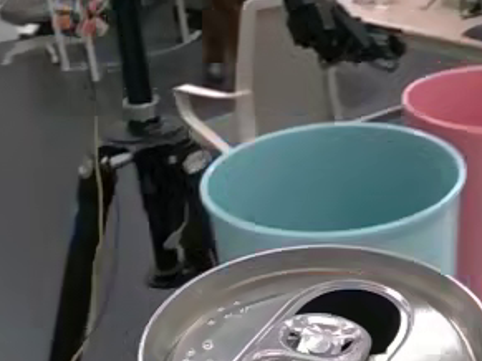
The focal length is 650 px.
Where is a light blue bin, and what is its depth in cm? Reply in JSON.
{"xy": [408, 192], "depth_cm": 46.6}
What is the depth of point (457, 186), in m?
0.375
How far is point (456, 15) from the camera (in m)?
2.248
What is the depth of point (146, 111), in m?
0.780
